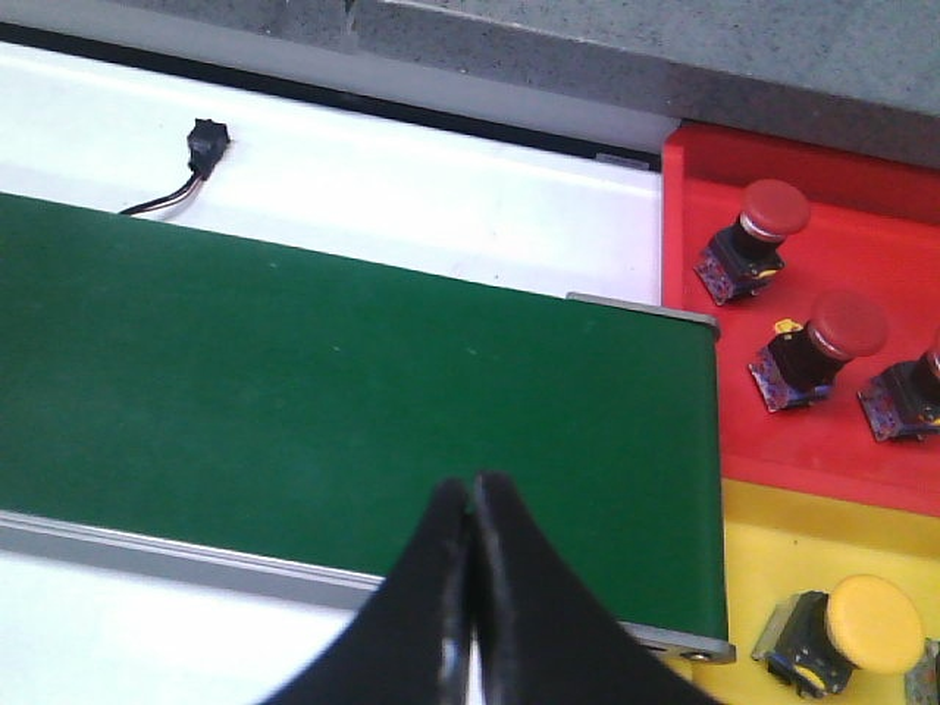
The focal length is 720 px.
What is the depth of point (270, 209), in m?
0.455
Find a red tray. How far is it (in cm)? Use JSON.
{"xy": [870, 241], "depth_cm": 49.2}
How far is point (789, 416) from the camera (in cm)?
41.4
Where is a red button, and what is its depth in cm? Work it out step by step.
Location: (774, 206)
Edge pixels: (743, 207), (808, 207)
Size in pixels = 808 - 743 = 65 px
Real size ~ 3.5 cm
Distance = focal length * real size / size in pixels = 720 * 3.5 / 65 = 38.8 cm
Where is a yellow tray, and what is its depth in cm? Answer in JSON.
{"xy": [790, 542], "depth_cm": 37.5}
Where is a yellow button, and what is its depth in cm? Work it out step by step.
Location: (873, 620)
Edge pixels: (874, 576), (874, 671)
Size in pixels = 671 - 576 = 95 px
Real size ~ 3.6 cm
Distance = focal length * real size / size in pixels = 720 * 3.6 / 95 = 27.3 cm
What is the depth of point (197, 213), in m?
0.447
